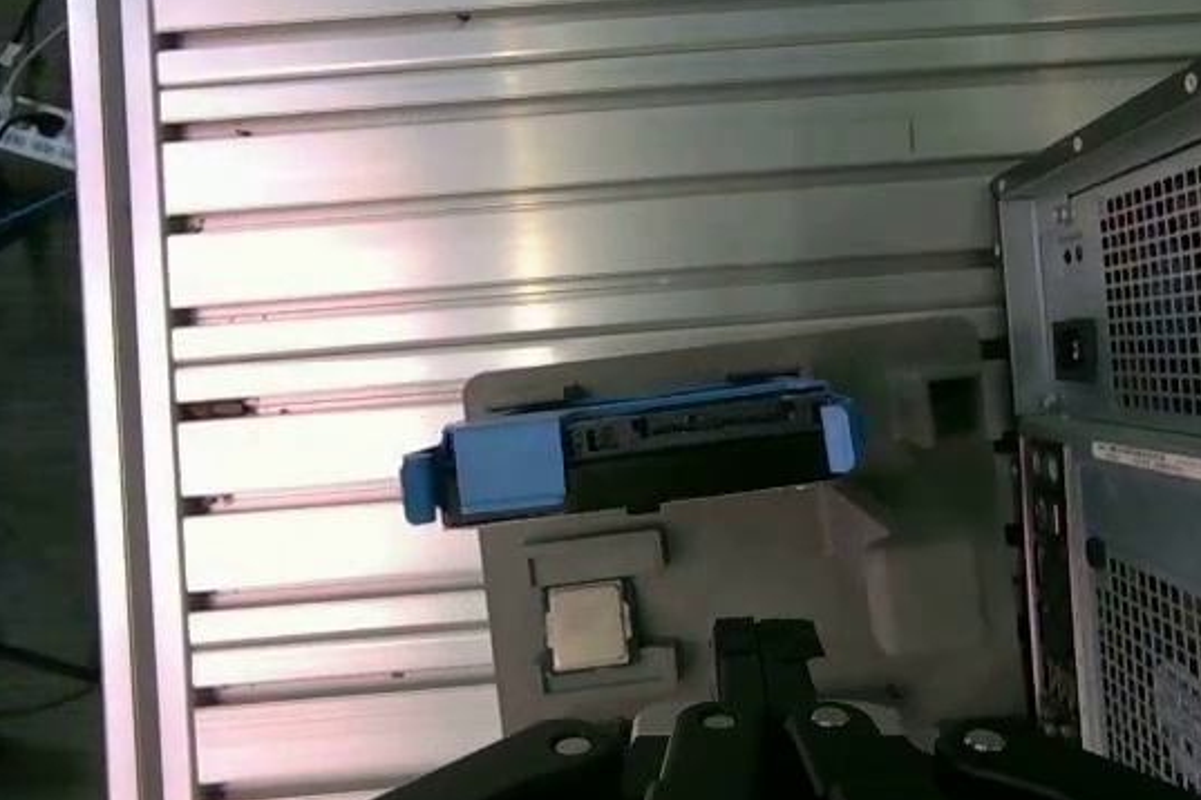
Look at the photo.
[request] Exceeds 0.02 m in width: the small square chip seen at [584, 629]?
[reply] Yep
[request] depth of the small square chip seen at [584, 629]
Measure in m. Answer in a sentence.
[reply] The distance from the camera to the small square chip seen at [584, 629] is 0.356 m.
